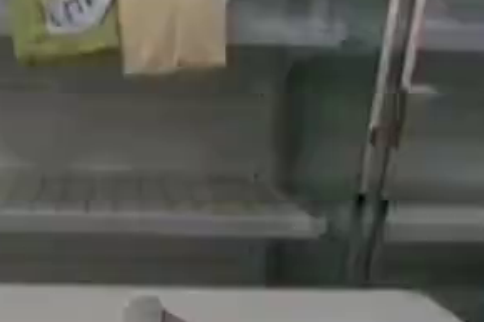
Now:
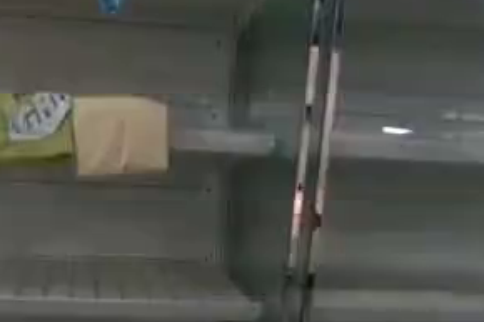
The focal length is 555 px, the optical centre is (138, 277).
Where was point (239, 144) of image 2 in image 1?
[308, 35]
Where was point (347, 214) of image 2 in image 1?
[424, 120]
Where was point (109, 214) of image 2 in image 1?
[152, 124]
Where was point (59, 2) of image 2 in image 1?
out of view
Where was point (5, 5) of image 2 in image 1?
out of view
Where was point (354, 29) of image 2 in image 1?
out of view
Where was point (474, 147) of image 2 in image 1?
out of view
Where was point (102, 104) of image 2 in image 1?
out of view
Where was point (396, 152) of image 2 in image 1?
out of view
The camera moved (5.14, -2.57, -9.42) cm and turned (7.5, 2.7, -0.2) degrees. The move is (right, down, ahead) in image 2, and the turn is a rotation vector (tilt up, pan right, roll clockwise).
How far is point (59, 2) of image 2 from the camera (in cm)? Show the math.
In image 1: out of view, so can't triangulate
Depth by eye ≈ 136.8 cm
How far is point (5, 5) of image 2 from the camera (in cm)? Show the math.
In image 1: out of view, so can't triangulate
Depth by eye ≈ 140.9 cm
